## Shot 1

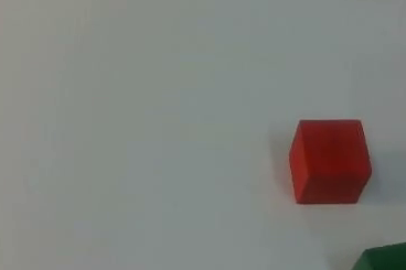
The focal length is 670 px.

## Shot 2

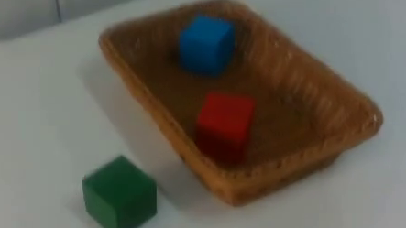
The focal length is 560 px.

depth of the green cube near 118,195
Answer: The depth of the green cube near 118,195 is 49.7 cm.
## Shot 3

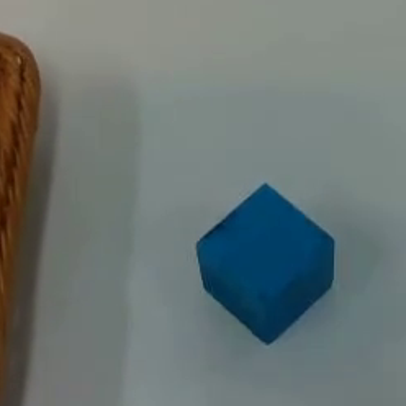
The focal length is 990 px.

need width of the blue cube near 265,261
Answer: The width across the blue cube near 265,261 works out to 6.6 cm.
